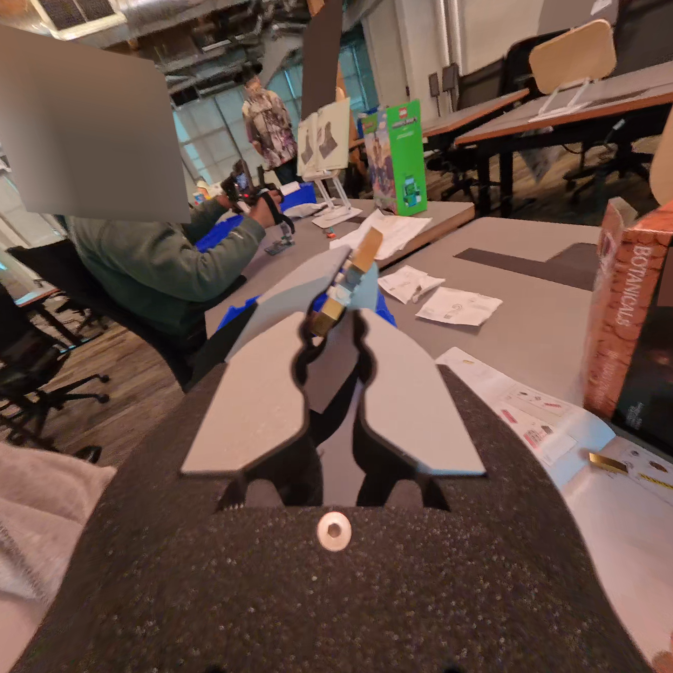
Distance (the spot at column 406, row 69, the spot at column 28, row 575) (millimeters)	6692
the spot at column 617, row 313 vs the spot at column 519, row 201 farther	spot at column 519, row 201
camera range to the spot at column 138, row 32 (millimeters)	3174
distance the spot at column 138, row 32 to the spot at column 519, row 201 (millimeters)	4473
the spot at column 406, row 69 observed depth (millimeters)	4772
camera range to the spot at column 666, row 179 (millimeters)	251
